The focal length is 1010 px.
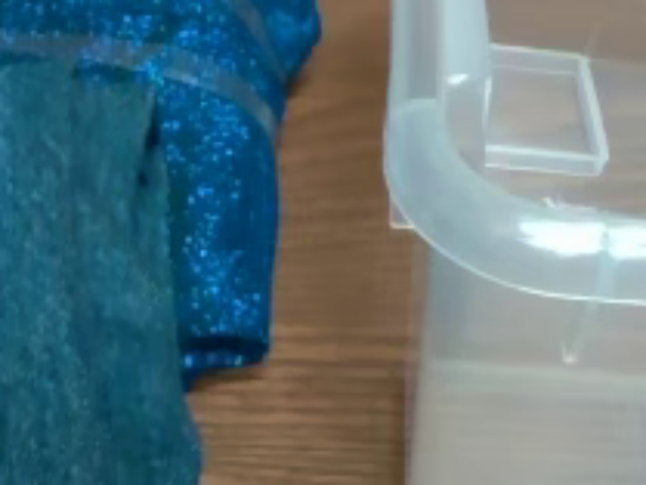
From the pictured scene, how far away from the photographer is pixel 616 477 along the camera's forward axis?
0.672 feet

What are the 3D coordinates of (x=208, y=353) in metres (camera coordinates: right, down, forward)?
(-0.031, 0.031, 0.285)

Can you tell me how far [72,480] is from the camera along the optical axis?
0.640 ft

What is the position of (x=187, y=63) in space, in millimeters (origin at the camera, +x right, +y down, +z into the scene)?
(-42, -56, 322)

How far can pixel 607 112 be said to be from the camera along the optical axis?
394 millimetres

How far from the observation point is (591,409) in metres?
0.188

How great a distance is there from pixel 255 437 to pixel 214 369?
0.085 feet

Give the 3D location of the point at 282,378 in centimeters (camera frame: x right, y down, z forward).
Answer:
(-1.1, 3.9, 29.2)

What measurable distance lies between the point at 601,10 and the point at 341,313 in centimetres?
18.1

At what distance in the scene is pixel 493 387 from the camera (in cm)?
18.6

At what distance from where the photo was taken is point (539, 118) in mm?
387

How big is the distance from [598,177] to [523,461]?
186 mm

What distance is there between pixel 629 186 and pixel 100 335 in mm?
215

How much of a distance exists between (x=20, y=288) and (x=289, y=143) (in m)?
0.166

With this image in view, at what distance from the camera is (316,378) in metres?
0.293

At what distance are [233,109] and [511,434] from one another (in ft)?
0.520

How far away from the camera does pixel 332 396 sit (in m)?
0.287

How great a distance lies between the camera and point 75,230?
24.0cm
